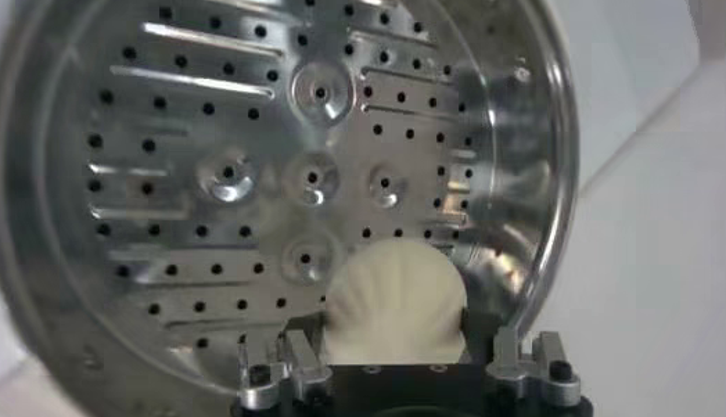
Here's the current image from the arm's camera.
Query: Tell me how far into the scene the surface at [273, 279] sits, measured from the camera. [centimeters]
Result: Maybe 29.0 centimeters.
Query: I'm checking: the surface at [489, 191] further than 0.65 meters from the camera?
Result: nope
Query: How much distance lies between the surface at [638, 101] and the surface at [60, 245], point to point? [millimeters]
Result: Best guess: 666 millimeters.
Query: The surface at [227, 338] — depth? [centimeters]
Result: Approximately 28.4 centimeters.
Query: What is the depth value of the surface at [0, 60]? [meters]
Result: I'd estimate 0.170 meters.
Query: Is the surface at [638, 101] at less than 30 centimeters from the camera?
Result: nope
